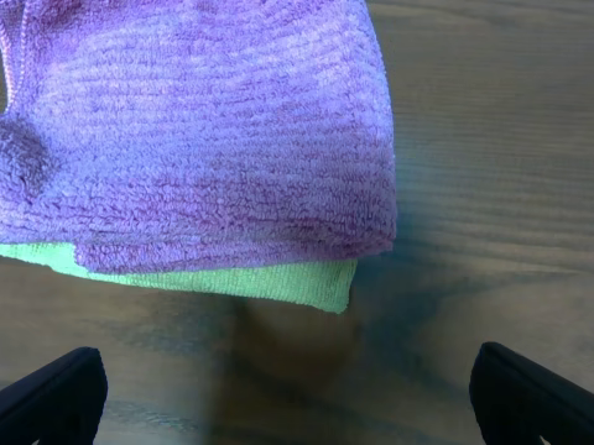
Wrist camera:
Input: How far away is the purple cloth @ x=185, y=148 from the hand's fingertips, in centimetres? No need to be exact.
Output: 9 centimetres.
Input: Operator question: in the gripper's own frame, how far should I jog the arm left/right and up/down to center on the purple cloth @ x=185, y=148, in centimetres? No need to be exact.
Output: Left 3 centimetres, up 3 centimetres.
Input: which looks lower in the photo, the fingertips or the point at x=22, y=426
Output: The point at x=22, y=426.
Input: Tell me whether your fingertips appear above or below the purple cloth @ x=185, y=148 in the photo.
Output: Below.
